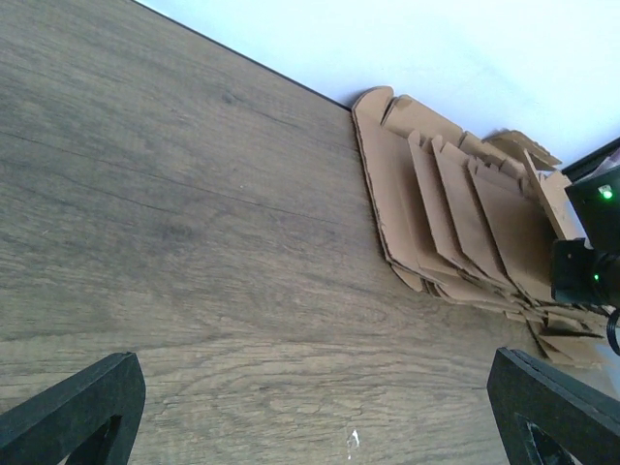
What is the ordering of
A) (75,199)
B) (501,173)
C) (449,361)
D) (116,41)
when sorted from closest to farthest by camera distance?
(75,199), (116,41), (449,361), (501,173)

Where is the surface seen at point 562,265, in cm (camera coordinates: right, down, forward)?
(25.0, 3.0, 37.8)

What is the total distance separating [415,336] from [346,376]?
11.6 cm

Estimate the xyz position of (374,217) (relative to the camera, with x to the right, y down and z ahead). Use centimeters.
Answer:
(7.7, -2.3, 48.7)

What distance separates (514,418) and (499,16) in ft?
1.907

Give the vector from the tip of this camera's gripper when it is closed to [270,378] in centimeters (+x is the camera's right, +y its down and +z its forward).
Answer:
(-3.5, 7.8, 20.4)

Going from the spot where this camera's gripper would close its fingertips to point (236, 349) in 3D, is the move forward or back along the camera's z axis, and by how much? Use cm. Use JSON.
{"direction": "forward", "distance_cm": 19.9}

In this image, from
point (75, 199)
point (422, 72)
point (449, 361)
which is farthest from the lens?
point (422, 72)

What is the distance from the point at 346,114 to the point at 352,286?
291mm

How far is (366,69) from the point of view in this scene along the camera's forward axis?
1.847 ft

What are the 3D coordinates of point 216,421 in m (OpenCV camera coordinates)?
(-0.067, 0.128, 0.260)

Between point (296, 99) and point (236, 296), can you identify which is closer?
point (236, 296)

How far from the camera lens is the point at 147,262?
286mm

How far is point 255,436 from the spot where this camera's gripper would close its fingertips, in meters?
0.211

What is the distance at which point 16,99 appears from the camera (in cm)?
28.6

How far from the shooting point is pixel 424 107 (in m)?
0.625

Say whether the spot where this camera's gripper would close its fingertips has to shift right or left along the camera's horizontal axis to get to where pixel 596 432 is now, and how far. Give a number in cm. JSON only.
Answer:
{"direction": "right", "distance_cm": 4.5}

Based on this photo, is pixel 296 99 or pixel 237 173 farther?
pixel 296 99

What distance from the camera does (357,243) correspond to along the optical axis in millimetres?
442

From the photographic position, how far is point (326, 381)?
0.328 meters

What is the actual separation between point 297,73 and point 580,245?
0.422 metres

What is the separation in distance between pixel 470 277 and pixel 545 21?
0.374 m

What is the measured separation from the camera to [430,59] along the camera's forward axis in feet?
1.836

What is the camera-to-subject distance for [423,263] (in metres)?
0.463

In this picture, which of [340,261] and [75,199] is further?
[340,261]

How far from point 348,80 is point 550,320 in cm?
48.0

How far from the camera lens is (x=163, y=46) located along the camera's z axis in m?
0.410
